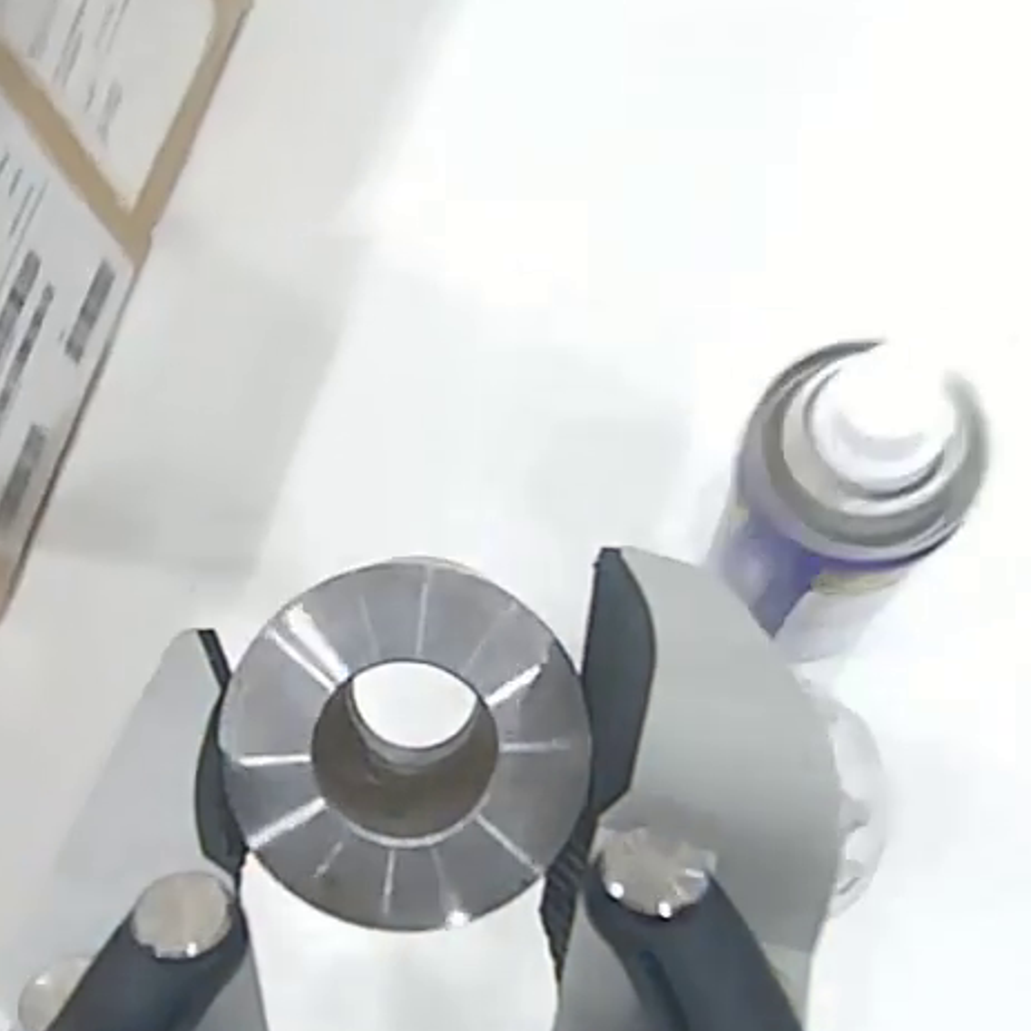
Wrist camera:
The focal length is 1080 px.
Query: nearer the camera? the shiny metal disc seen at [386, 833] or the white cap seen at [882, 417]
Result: shiny metal disc
